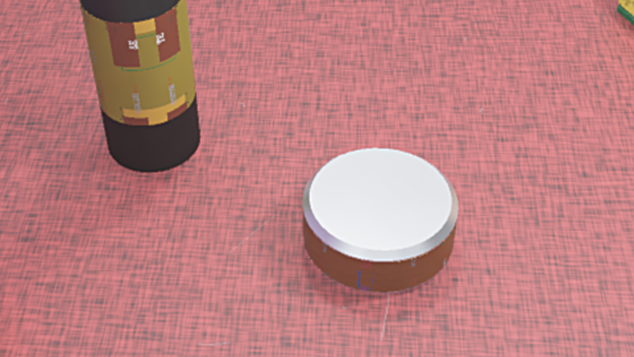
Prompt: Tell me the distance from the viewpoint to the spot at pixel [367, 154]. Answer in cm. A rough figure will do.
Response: about 59 centimeters

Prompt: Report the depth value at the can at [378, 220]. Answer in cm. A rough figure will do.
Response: about 56 centimeters

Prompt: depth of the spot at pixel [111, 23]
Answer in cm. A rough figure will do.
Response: about 55 centimeters

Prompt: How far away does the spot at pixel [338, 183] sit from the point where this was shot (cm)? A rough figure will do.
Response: about 58 centimeters

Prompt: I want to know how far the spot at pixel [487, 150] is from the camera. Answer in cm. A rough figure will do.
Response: about 65 centimeters

